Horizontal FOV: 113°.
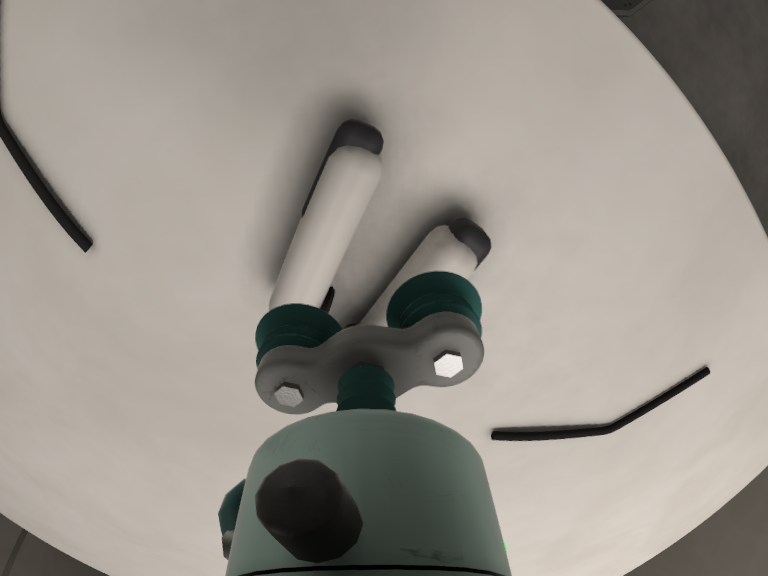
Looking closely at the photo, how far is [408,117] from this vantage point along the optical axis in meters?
0.27

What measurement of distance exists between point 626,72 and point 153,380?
57.3 cm

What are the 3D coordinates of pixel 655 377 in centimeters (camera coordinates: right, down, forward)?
(36.3, 12.0, 42.4)

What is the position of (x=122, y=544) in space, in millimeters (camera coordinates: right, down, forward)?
(-640, 628, 656)

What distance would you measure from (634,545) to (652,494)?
36.1cm

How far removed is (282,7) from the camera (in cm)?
22.8

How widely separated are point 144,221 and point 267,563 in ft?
1.12

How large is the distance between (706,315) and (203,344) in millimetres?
600

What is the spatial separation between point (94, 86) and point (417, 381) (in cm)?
35.0

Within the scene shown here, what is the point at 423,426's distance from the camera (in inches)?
2.56

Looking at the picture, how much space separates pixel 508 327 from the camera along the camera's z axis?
37.0 cm

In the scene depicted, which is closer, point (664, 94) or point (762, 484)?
point (664, 94)

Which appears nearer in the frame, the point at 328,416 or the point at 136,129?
the point at 328,416

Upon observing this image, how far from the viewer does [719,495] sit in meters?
0.71

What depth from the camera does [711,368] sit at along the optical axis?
43.0cm

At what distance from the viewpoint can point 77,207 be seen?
11.33 inches

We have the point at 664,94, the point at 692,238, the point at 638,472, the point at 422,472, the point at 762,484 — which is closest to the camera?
the point at 422,472

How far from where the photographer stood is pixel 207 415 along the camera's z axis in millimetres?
416

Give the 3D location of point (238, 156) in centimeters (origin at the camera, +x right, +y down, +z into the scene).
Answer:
(-11.5, -10.4, 28.1)

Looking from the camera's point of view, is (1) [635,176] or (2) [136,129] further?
(1) [635,176]

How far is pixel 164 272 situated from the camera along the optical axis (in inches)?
12.83

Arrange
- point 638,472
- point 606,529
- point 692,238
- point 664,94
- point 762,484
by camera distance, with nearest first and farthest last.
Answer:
point 664,94
point 692,238
point 638,472
point 606,529
point 762,484

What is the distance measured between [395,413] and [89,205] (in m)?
0.37
